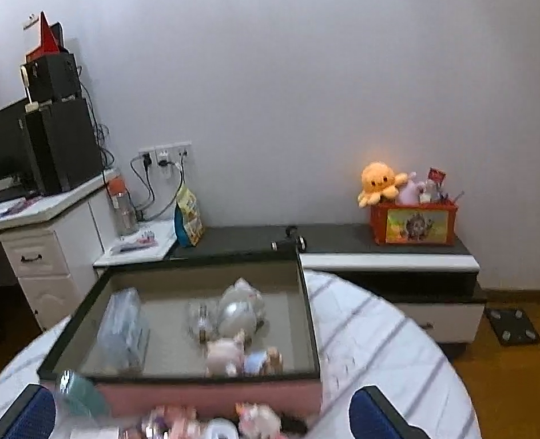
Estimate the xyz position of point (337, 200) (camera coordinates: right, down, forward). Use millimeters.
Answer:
(285, -87, 1468)

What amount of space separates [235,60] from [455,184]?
1023 millimetres

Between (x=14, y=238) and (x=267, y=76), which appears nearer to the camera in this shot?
(x=14, y=238)

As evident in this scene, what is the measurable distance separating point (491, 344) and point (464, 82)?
107.9 cm

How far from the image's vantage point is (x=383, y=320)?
404mm

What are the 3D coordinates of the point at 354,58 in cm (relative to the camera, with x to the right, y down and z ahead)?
(35.1, -63.9, 126.4)

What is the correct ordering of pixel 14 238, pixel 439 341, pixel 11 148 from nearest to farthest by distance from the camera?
pixel 14 238, pixel 439 341, pixel 11 148

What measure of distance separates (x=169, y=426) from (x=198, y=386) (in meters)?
0.05

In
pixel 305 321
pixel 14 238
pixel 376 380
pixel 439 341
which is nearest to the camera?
pixel 376 380

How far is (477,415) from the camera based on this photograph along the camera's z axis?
93.9cm

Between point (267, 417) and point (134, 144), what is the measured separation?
1449 millimetres

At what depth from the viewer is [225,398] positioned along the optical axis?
273 mm

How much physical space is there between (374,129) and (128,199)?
1.08 metres

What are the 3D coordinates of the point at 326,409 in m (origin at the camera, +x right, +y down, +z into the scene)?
(0.058, 0.169, 0.288)

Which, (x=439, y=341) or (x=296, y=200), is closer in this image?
(x=439, y=341)

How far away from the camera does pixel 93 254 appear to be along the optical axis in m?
1.26

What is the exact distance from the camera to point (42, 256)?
1.08 metres

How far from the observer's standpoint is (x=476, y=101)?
49.29 inches

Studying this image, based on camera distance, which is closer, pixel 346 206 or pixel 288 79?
pixel 288 79

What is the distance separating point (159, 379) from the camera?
267mm

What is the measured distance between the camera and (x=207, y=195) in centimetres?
151.7

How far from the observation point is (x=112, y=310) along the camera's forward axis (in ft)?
1.18

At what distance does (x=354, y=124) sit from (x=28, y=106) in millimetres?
1266
